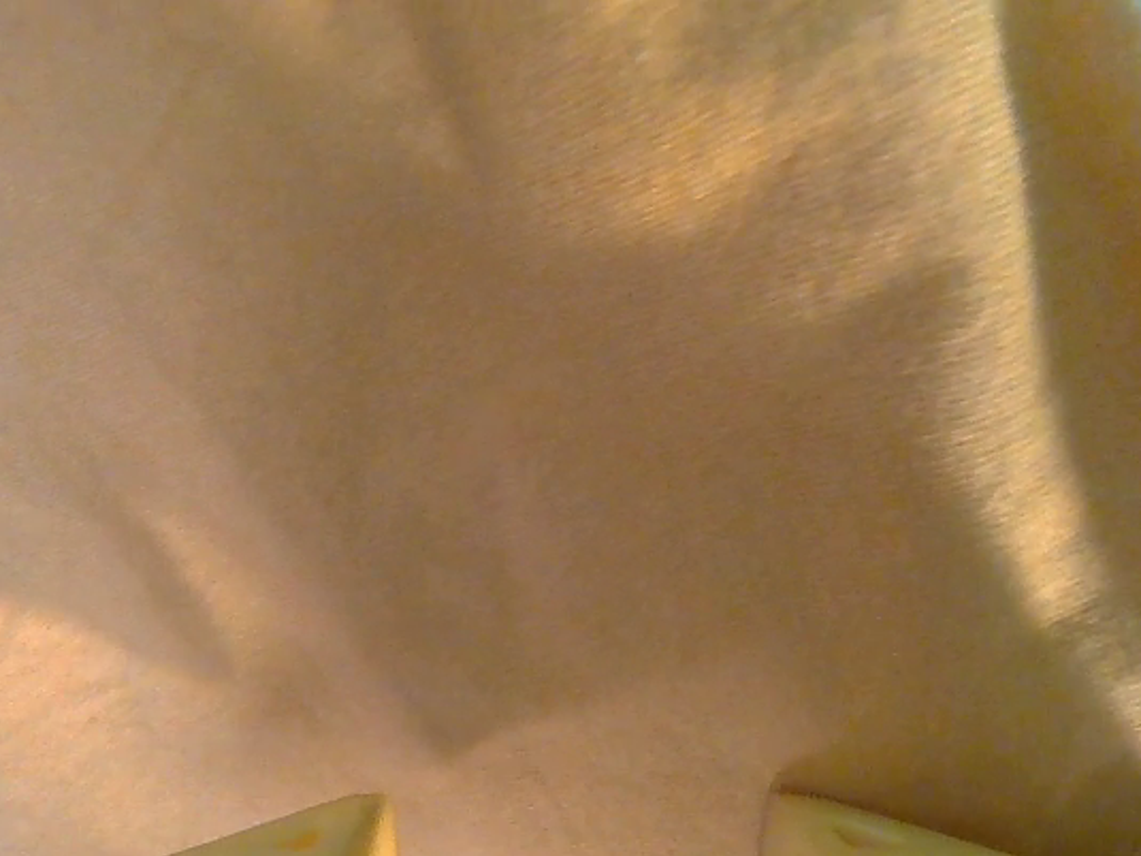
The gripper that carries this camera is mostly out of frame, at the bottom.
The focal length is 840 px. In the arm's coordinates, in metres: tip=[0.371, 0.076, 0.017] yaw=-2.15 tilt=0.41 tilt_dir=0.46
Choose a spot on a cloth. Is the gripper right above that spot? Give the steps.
Cloth: pixel (568, 425)
Where the gripper would land: (604, 798)
Gap right in the image ≈ -0.004 m
Gap up in the image ≈ 0.045 m
Image right, in the arm's axes = (cos(yaw), sin(yaw)) = (cos(-2.15), sin(-2.15)) = (-0.547, -0.837)
Image up, in the arm's axes = (-sin(yaw), cos(yaw)) = (0.837, -0.547)
Move = gap right × image right + gap up × image up = -0.004 × (-0.547, -0.837) + 0.045 × (0.837, -0.547) = (0.040, -0.021) m
New position = tip + move = (0.371, 0.076) + (0.040, -0.021) = (0.411, 0.055) m
Distance to move = √(0.040² + (-0.021)²) = 0.045 m
Lined up (within 0.02 m)? 0.045 ≥ 0.02, so no
